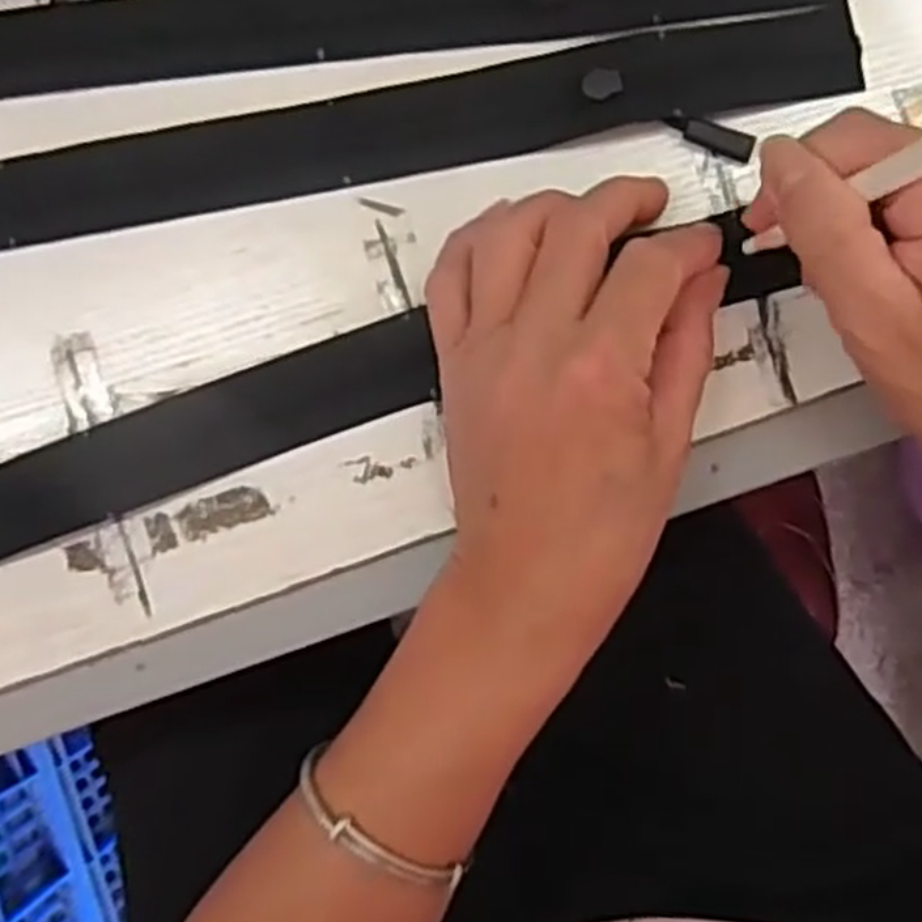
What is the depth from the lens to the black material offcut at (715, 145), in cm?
34.7
